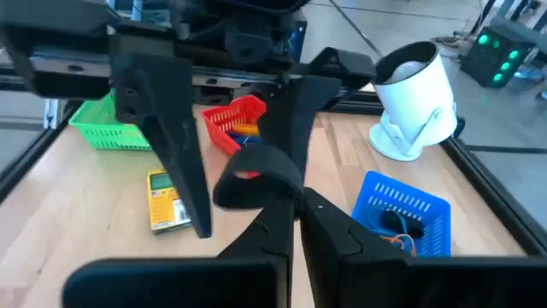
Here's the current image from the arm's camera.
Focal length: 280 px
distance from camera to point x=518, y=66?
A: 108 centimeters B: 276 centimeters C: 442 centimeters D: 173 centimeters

B

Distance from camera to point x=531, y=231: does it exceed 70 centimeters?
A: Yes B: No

B

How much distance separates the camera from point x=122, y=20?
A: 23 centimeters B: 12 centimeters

B

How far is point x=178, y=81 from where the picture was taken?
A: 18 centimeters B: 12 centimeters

B

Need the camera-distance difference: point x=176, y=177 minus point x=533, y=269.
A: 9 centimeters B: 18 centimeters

A

